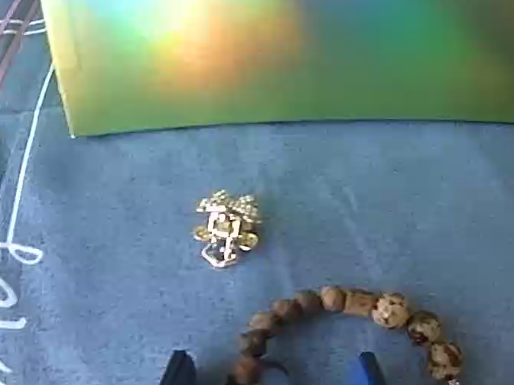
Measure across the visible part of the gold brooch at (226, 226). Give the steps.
True size ≈ 2.4 cm
Opposite edges: (221, 268), (231, 195)
Apparent size = √((231 - 221)² + (268 - 195)²) = 74 px
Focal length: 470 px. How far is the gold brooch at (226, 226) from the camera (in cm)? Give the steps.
Distance from the camera = focal length × true size / apparent size = 470 × 2.4 / 74 = 15.2 cm
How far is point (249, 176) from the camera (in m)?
0.175
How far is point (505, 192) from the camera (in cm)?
18.4
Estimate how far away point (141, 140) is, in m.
0.181
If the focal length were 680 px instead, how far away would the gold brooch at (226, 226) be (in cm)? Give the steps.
Distance from the camera = focal length × true size / apparent size = 680 × 2.4 / 74 = 22.1 cm
